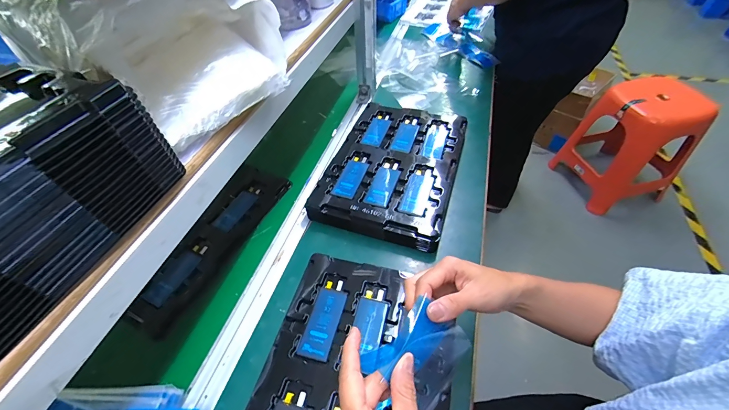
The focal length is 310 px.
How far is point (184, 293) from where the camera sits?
0.477 m

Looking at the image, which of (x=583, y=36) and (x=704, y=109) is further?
(x=704, y=109)

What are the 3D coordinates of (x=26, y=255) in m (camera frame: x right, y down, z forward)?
(-0.228, 0.034, 0.212)

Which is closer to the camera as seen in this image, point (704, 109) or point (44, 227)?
point (44, 227)

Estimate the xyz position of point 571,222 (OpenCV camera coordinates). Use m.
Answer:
(0.888, 0.075, 1.343)

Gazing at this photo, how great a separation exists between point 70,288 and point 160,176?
0.112 m

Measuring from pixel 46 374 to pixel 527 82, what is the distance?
1.171m

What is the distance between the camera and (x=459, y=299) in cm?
30.1

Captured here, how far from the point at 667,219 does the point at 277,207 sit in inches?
62.10

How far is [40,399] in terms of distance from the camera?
0.755 ft

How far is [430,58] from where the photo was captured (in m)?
0.921

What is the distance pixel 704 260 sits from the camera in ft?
4.083

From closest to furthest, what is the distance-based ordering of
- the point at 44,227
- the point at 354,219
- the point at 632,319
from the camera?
1. the point at 44,227
2. the point at 632,319
3. the point at 354,219

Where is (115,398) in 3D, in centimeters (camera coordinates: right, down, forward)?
(-28.4, 22.1, 35.8)

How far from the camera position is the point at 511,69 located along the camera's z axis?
0.956m

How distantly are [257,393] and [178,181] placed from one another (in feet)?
0.871

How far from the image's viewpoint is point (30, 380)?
0.225m

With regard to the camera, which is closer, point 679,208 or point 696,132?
point 696,132

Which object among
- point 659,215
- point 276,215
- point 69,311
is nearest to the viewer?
point 69,311

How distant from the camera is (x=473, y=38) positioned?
94.3 centimetres

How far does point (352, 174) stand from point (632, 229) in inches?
51.74

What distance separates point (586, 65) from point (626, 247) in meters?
0.812

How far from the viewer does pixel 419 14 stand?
3.582ft
